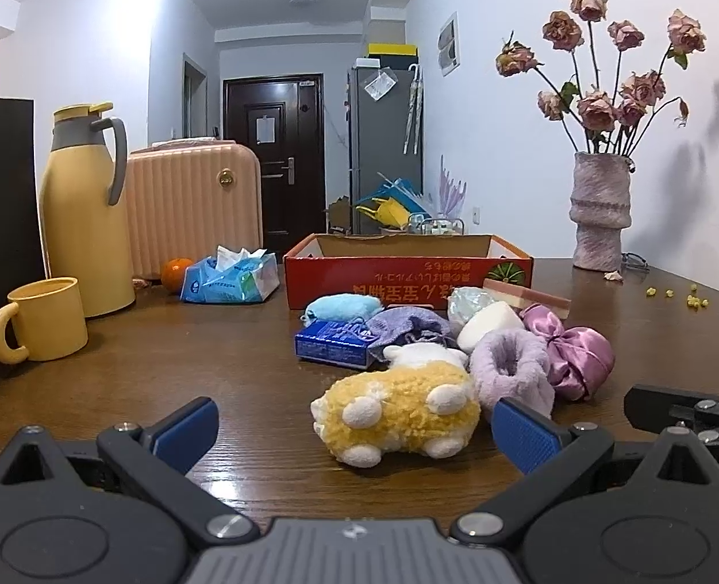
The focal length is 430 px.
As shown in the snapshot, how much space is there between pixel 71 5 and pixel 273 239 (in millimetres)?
3415

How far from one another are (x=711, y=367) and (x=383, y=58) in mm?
3307

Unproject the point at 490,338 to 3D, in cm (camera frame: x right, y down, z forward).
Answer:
(10.2, 3.6, 32.4)

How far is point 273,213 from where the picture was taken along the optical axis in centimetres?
486.5

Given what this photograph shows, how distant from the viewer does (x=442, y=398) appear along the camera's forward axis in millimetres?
236

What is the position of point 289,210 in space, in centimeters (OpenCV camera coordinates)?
(-80.7, -93.8, 486.7)

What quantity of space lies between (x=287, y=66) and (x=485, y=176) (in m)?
3.47

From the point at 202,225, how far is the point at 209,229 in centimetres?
1.4

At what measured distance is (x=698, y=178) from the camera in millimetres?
662

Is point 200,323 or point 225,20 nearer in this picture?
point 200,323

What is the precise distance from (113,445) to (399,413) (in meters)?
0.18

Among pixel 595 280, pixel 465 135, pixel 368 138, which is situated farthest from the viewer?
pixel 368 138

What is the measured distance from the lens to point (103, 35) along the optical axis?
2240mm

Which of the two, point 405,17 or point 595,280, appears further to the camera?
point 405,17

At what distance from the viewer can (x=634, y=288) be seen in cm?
64.4

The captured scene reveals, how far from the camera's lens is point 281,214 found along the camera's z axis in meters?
4.87

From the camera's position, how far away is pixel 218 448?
0.878ft

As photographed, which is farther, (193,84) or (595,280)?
(193,84)

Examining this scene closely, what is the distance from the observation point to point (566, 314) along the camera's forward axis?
0.43 m

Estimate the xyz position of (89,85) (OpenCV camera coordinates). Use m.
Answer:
(-1.883, -1.453, 2.322)

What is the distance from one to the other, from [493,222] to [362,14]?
322.3 centimetres

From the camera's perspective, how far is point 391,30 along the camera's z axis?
3.43 metres

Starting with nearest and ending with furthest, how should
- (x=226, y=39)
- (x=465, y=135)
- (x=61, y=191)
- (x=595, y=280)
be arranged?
(x=61, y=191) < (x=595, y=280) < (x=465, y=135) < (x=226, y=39)
